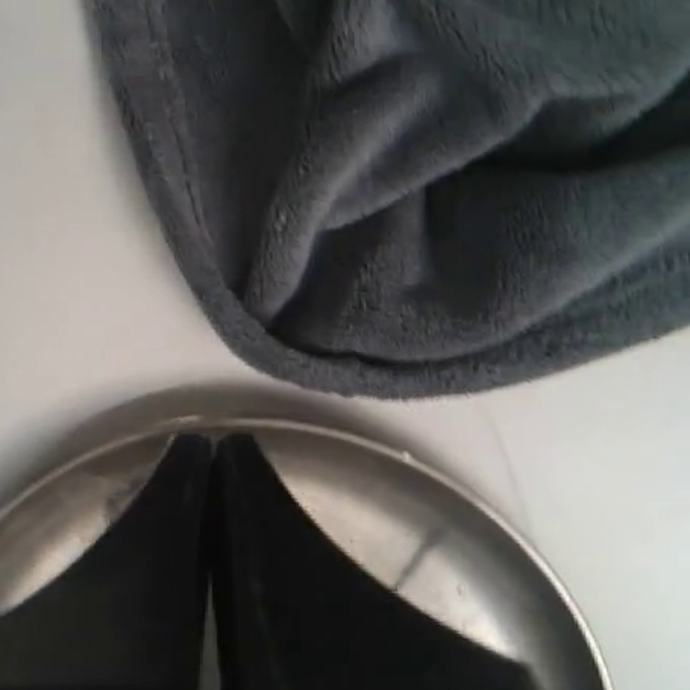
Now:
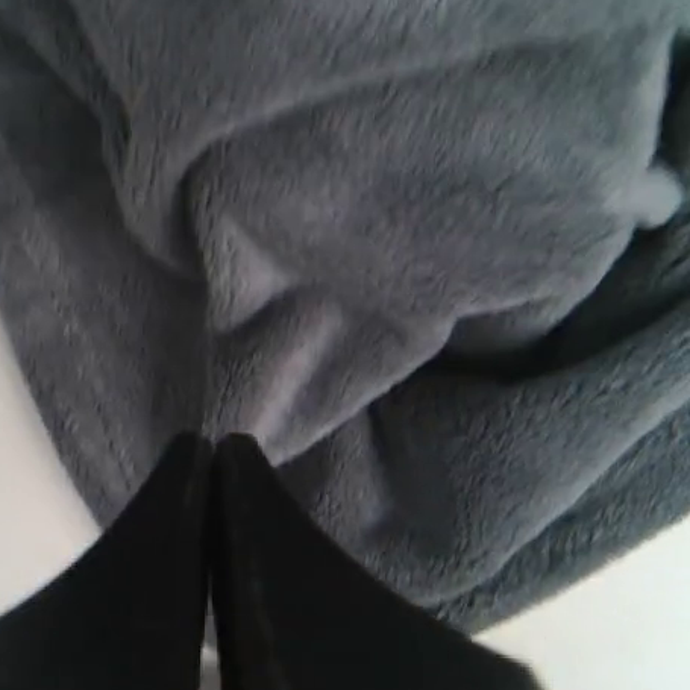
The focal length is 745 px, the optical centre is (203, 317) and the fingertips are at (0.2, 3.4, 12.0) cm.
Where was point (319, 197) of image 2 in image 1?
out of view
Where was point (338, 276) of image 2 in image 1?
[452, 40]
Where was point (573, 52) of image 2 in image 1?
out of view
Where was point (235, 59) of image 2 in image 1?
out of view
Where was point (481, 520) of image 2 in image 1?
[515, 286]
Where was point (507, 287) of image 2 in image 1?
[598, 73]
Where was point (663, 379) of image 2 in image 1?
out of view
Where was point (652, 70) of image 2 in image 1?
out of view
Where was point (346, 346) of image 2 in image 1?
[436, 115]
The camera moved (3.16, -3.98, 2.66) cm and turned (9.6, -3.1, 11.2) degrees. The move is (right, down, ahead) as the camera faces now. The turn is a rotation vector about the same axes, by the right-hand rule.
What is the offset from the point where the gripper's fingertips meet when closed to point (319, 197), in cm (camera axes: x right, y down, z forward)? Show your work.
Same point in image 1: out of view, so can't triangulate
Depth: about 15.1 cm
Right of the camera = (x - centre x) * depth / focal length = (319 - 203) * 15.1 / 745 = 2.4 cm
Down from the camera = (y - centre y) * depth / focal length = (197 - 317) * 15.1 / 745 = -2.4 cm
Offset = (right, down, depth) - fingertips = (2.4, -2.4, 15.1) - (0.2, 3.4, 12.0) = (2.2, -5.8, 3.1) cm
Between the fingers? no
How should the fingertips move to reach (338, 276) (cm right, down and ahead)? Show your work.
Same point in image 1: (452, 40)
Lens distortion: small
With the camera's turn undone = (452, 40) rotated by (-9.6, 3.1, -11.2) degrees = (438, 126)
Shift in y = 126 - 276 = -150 px
Pixels from centre = 126 - 317 = -191 px
Depth = (focal length * move down - pixels from centre * move ahead) / shift = (745 * (-3.98) - (-191) * 2.66) / (-150) = (-2965.1 - (-508.06)) / (-150) = -2457.04 / (-150) = 16.4 cm
Right of the camera = (x - centre x) * depth / focal length = (338 - 203) * 16.4 / 745 = 3.0 cm
Down from the camera = (y - centre y) * depth / focal length = (276 - 317) * 16.4 / 745 = -0.9 cm
Offset = (right, down, depth) - fingertips = (3.0, -0.9, 16.4) - (0.2, 3.4, 12.0) = (2.8, -4.3, 4.4) cm
Between the fingers? no
